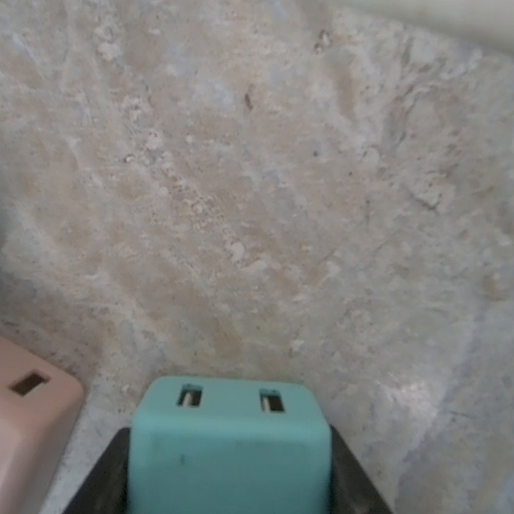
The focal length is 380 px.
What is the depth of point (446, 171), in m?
0.094
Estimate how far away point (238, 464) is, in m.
0.074
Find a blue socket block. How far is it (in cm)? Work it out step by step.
Position in the image: (231, 443)
Edges: (128, 461), (331, 463)
Size in pixels = sqrt((331 - 128)^2 + (463 - 461)^2) = 203 px
True size ≈ 4.0 cm
Depth = focal length * true size / size in pixels = 380 * 4.0 / 203 = 7.5 cm
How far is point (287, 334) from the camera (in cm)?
9.8
